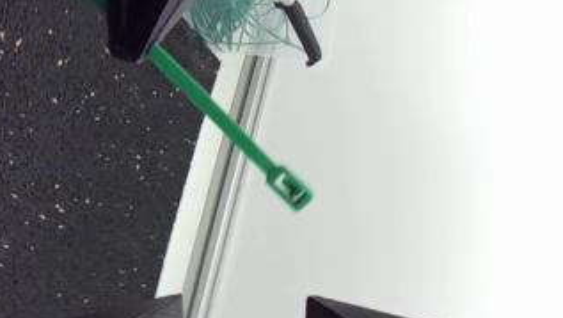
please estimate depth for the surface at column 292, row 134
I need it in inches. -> The surface at column 292, row 134 sits about 26.1 inches away.
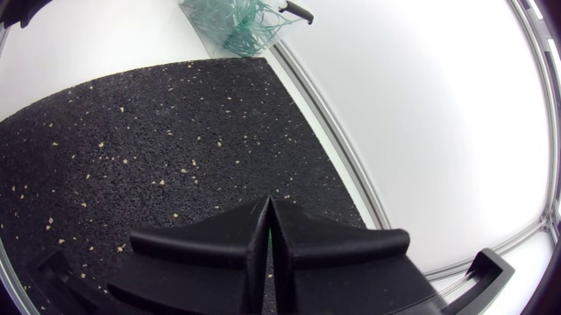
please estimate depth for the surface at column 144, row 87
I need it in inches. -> The surface at column 144, row 87 sits about 8.7 inches away.
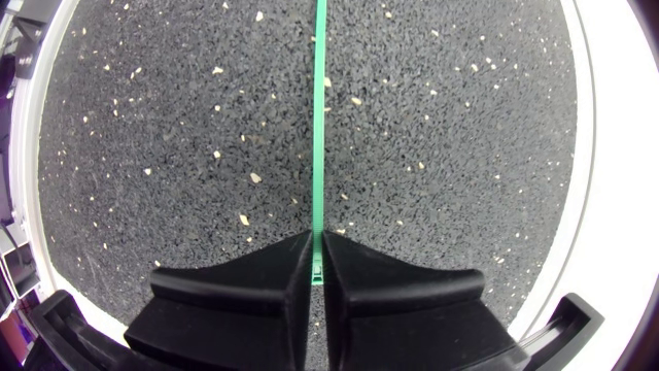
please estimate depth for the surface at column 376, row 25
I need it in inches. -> The surface at column 376, row 25 sits about 4.7 inches away.
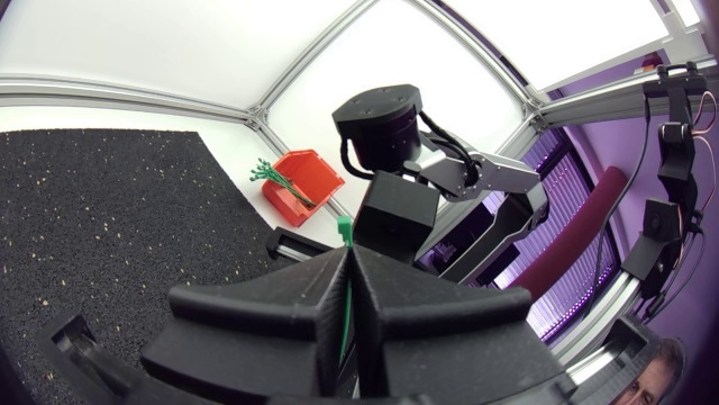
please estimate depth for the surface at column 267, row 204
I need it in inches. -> The surface at column 267, row 204 sits about 23.0 inches away.
